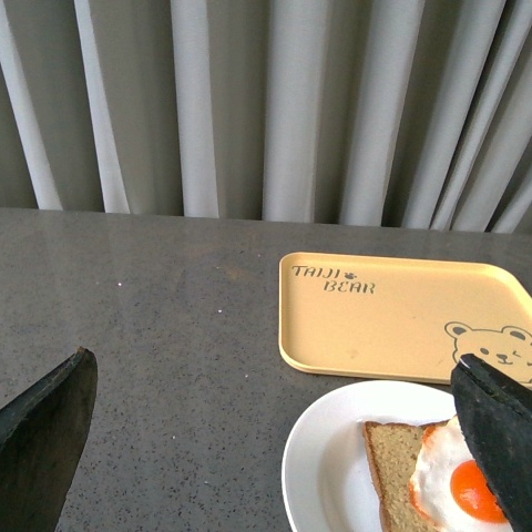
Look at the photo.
Q: How far does the arm still need to advance before the fingertips are even with the plate located at (x=320, y=464)?
A: The fingertips would come level with the plate located at (x=320, y=464) after a forward move of 14.2 cm.
Q: To line the hand up with the plate located at (x=320, y=464), how far left or right, and how far up or down?
A: Relative to where the gripper currently aims, the plate located at (x=320, y=464) lies 6.1 cm to the right and 22.9 cm down.
